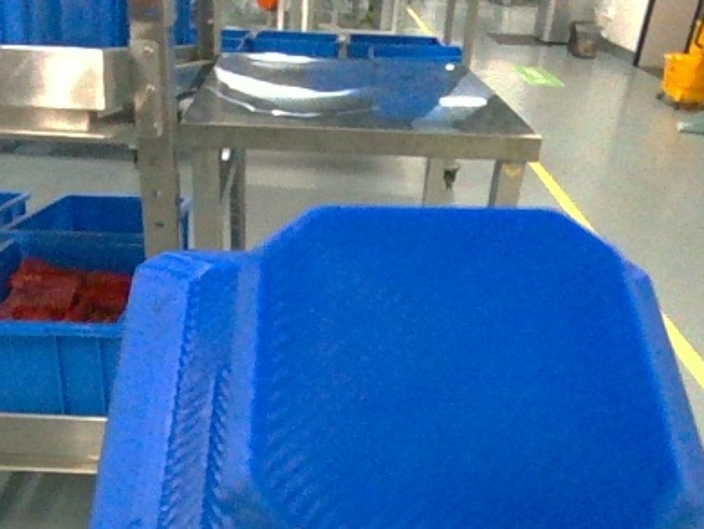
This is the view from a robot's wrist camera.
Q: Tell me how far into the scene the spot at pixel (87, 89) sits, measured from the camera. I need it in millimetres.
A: About 880 millimetres from the camera.
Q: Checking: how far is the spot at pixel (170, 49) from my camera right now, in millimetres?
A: Somewhere near 1014 millimetres.
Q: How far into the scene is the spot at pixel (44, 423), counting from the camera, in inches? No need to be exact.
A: Maybe 43 inches.
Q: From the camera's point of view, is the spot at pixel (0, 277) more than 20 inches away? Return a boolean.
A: True
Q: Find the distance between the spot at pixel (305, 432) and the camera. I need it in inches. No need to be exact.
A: It's roughly 2 inches from the lens.
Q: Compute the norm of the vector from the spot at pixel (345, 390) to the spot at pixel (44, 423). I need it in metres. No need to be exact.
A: roughly 1.17 metres
